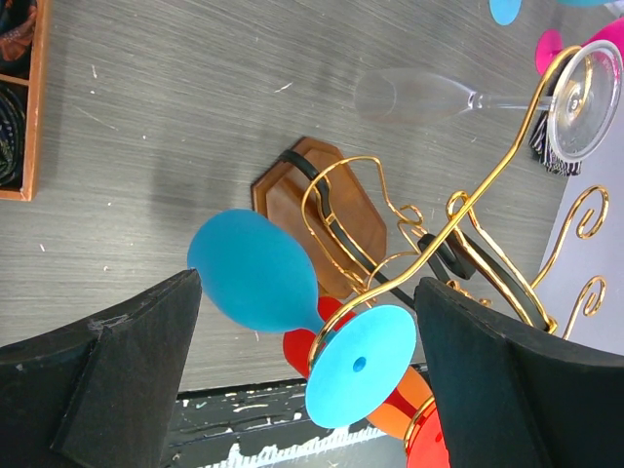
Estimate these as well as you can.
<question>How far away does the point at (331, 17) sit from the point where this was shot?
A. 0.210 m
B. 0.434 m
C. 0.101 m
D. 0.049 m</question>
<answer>B</answer>
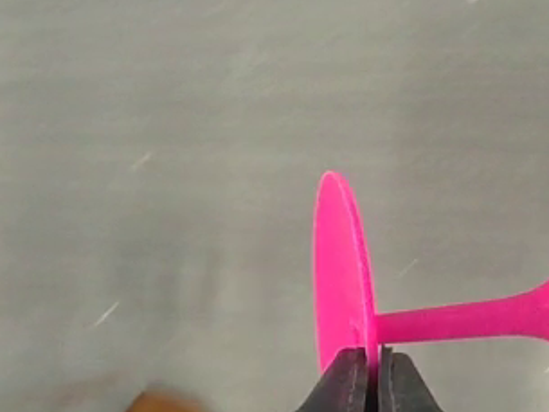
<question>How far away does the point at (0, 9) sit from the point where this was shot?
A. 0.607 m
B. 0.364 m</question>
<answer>A</answer>
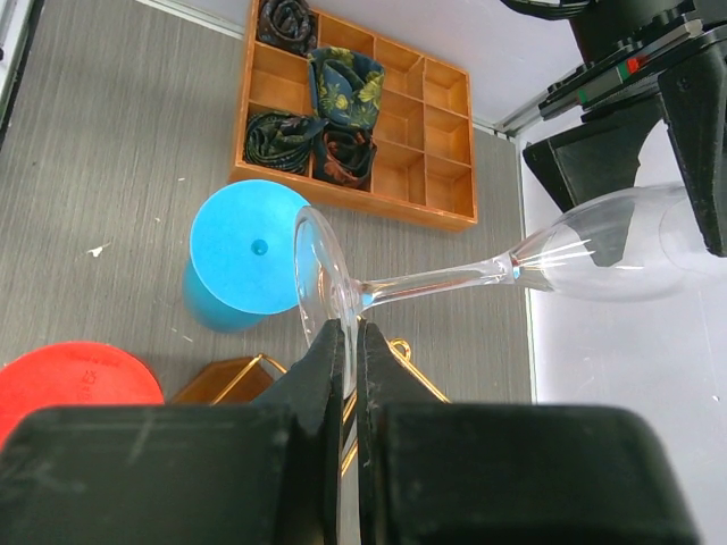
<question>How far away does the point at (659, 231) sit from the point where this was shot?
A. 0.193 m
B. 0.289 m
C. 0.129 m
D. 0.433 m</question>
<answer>A</answer>
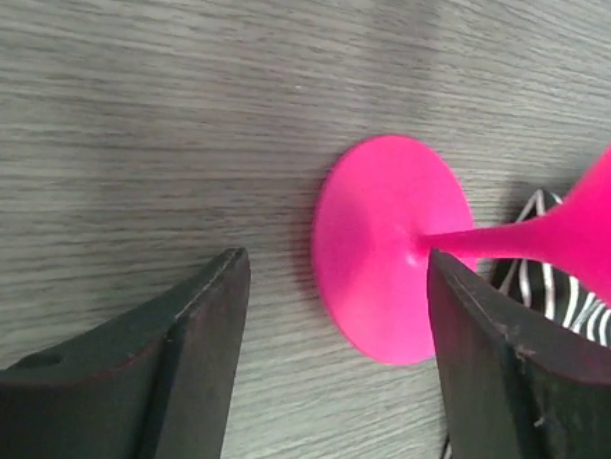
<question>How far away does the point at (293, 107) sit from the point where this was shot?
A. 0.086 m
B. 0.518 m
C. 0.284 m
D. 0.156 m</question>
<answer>D</answer>
